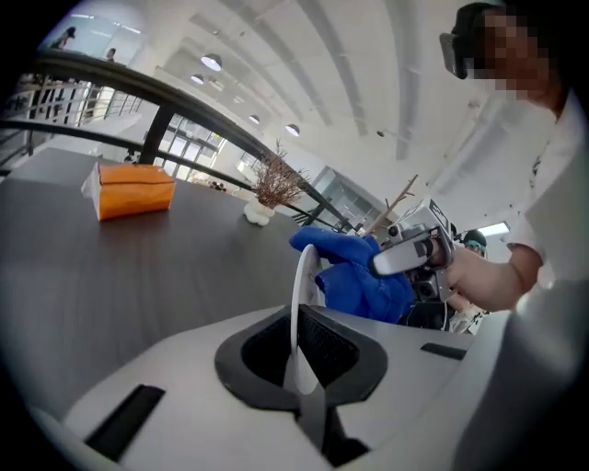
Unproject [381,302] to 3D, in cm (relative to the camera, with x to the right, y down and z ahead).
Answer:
(9.8, 7.2, 13.4)

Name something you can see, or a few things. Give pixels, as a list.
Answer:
- black railing [110, 81]
- orange pack [134, 201]
- dark grey table [110, 285]

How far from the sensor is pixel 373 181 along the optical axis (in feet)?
12.497

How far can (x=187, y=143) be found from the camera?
473.9 cm

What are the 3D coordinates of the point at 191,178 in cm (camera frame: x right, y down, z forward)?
(-467.3, -271.4, 523.2)

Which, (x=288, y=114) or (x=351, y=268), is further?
(x=288, y=114)

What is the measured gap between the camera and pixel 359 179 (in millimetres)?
4043

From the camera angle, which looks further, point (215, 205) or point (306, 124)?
point (306, 124)

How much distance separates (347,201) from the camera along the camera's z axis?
4.968 metres

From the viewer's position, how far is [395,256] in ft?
0.440

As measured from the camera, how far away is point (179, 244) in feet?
0.740

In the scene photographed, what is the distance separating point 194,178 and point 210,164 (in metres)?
1.118

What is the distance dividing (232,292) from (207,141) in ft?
25.739

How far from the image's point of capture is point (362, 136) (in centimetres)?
383.4

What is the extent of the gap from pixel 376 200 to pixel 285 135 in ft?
15.689

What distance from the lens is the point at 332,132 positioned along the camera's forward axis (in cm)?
435.0

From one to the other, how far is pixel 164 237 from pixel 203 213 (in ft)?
0.528

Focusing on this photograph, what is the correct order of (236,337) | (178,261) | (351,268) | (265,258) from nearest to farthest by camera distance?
1. (236,337)
2. (351,268)
3. (178,261)
4. (265,258)
